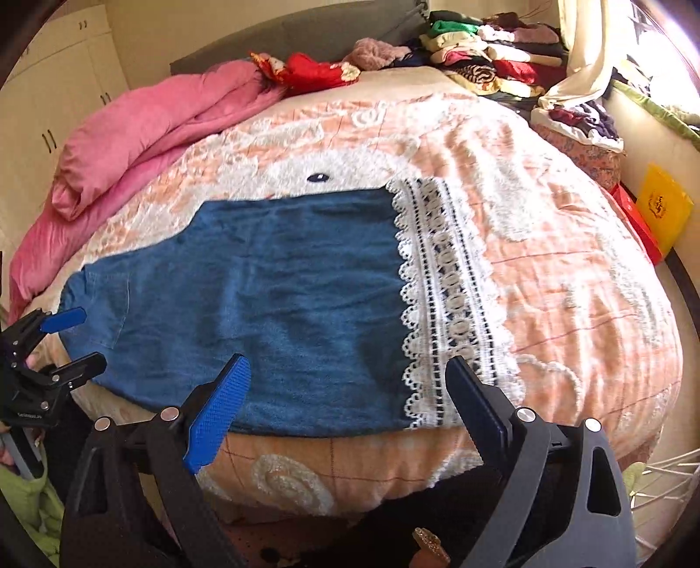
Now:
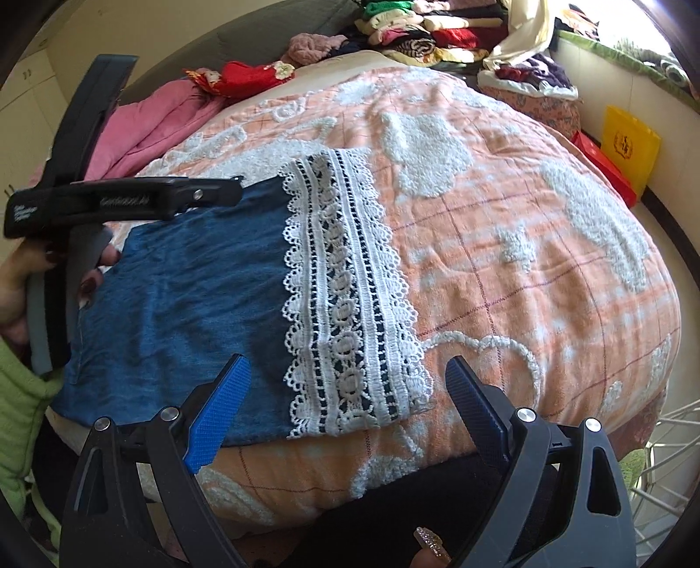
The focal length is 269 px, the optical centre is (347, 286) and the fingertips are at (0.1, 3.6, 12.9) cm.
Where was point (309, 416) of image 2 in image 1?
[426, 411]
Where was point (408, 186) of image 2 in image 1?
[497, 227]
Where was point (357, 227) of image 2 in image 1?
[466, 257]
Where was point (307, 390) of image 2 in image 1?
[424, 390]
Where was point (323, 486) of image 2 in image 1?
[406, 476]
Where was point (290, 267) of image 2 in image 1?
[405, 280]
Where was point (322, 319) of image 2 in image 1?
[441, 331]
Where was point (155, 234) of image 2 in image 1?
[233, 213]
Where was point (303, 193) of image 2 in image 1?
[410, 212]
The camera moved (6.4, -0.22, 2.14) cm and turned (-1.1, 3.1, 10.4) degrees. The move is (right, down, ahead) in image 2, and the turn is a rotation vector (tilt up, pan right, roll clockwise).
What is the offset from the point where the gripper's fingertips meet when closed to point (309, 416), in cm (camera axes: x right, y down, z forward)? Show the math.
Match in image 1: (426, 411)
Lens distortion: too large to triangulate
Estimated depth ≈ 11.2 cm
Right of the camera ≈ -1.7 cm
Down from the camera ≈ 5.9 cm
From the fingertips = (right, down, depth) − fingertips = (-1.7, 5.9, 11.2) − (0.1, 3.6, 12.9) = (-1.8, 2.3, -1.7) cm
If I closed now, would that point be between the fingertips? maybe
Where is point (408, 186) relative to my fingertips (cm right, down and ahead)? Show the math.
Match in image 1: (497, 227)
Lens distortion: too large to triangulate
Estimated depth ≈ 19.9 cm
Right of the camera ≈ 4.9 cm
Down from the camera ≈ -8.0 cm
From the fingertips = (right, down, depth) − fingertips = (4.9, -8.0, 19.9) − (0.1, 3.6, 12.9) = (4.8, -11.6, 7.0) cm
If I closed now, would that point be between the fingertips? no
